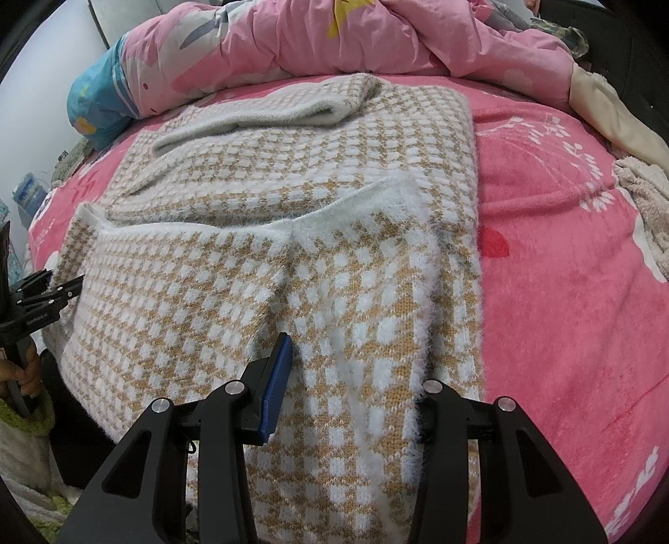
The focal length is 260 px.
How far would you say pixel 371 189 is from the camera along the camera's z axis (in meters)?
0.127

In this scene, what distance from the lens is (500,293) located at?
0.412ft

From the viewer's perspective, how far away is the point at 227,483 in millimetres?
38

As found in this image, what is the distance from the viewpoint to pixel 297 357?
0.116 metres

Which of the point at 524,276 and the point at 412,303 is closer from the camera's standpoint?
the point at 412,303

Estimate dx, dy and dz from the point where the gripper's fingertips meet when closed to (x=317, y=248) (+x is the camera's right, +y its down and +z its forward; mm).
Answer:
(-8, -51, 2)

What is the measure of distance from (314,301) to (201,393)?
0.079 meters

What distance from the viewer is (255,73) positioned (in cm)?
36.5

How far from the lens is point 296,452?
92 mm

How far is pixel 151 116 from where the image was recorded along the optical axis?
1.675ft

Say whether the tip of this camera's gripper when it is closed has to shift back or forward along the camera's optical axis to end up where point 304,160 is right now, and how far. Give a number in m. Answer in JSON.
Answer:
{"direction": "forward", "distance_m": 0.042}

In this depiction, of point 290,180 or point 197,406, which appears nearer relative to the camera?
point 197,406

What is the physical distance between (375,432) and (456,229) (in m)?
0.101

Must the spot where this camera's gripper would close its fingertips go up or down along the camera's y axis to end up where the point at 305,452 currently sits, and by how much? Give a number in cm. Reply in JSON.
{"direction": "down", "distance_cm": 3.8}

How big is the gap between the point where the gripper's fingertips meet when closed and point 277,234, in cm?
6.8

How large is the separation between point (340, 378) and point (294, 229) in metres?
0.078

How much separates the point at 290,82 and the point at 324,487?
51.8 cm

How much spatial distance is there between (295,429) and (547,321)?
0.481 feet

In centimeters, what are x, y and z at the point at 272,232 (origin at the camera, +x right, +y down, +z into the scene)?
(-3.2, -2.5, 13.7)

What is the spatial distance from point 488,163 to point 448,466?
21.6 cm

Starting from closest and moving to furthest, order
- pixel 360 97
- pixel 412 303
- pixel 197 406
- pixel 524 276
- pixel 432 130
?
pixel 197 406, pixel 412 303, pixel 524 276, pixel 432 130, pixel 360 97

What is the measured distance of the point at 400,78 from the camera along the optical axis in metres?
0.304

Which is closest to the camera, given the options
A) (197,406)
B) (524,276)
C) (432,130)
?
(197,406)

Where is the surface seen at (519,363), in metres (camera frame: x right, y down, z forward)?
(0.097, 0.045, 0.103)

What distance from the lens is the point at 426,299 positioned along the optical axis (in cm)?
10.1

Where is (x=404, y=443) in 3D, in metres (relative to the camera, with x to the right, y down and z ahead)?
(0.026, 0.058, 0.075)

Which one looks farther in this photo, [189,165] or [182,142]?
[182,142]
